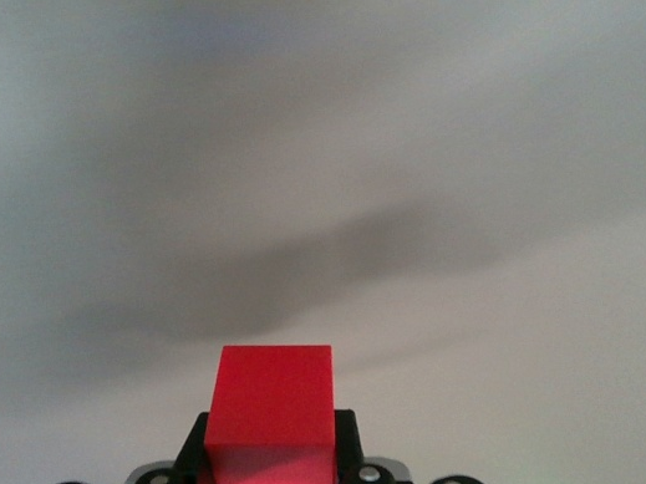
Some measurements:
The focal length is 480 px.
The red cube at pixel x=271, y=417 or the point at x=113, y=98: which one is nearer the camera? The red cube at pixel x=271, y=417 is the nearer one.
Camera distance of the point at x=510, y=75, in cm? Roughly 17.2 cm from the viewpoint.
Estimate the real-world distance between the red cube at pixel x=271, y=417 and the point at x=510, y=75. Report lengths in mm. Somewhere around 140 mm.
